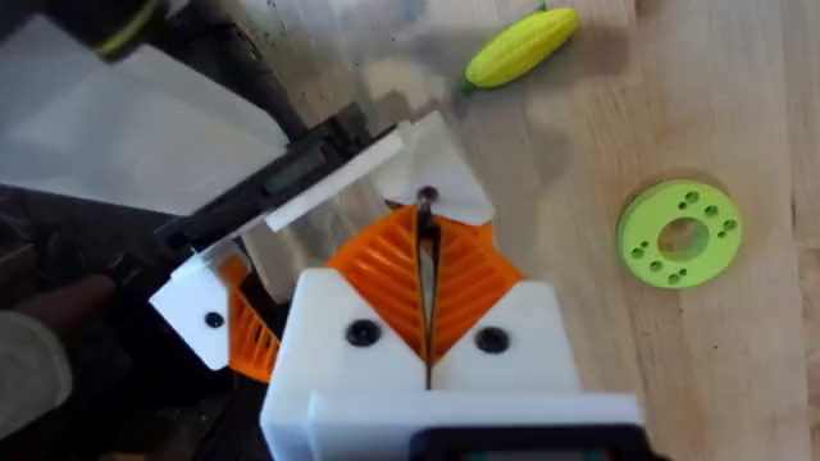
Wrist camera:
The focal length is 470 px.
Question: Ignore everything else; how wide is the flat green disc (centimeters)?
Answer: 9.0

Question: Please compare the plain white holder and the yellow vegetable and say which is nearer to the camera.
Answer: plain white holder

